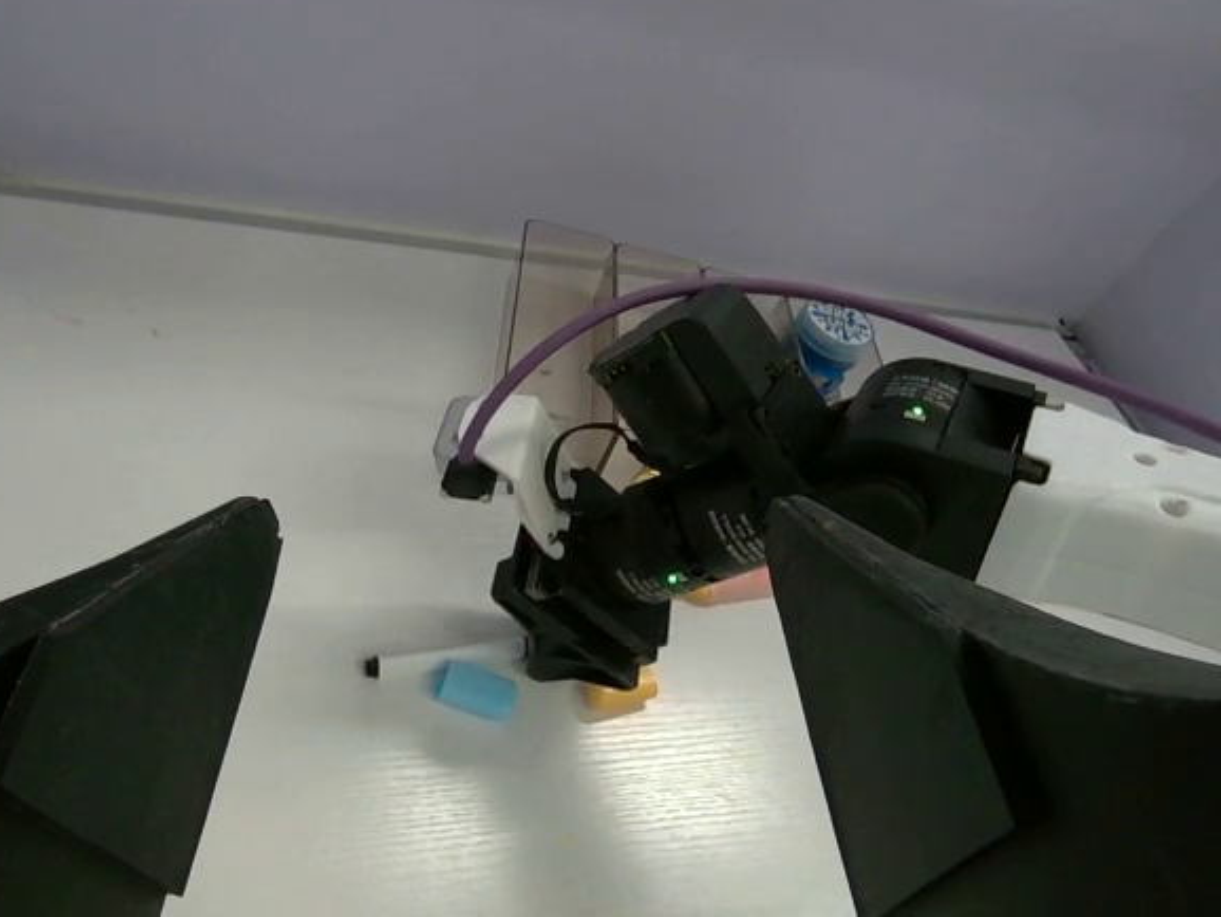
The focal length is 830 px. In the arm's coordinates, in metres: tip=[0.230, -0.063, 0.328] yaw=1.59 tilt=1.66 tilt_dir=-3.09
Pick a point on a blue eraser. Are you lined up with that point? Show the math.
Blue eraser: at (463, 685)
Where the gripper would land if it went straight down: below the image
Offset right in the image ≈ 0.035 m
Offset up in the image ≈ 0.119 m
Image right, in the arm's axes = (cos(yaw), sin(yaw)) = (cos(1.59), sin(1.59)) = (-0.019, 1.000)
Image up, in the arm's axes = (-sin(yaw), cos(yaw)) = (-1.000, -0.019)
Move = offset right × image right + offset up × image up = 0.035 × (-0.019, 1.000) + 0.119 × (-1.000, -0.019) = (-0.120, 0.033) m
Goal = tip + move = (0.230, -0.063) + (-0.120, 0.033) = (0.110, -0.030) m
Distance to move = √((-0.120)² + 0.033²) = 0.124 m
Lined up (within 0.02 m)? 0.124 ≥ 0.02, so no
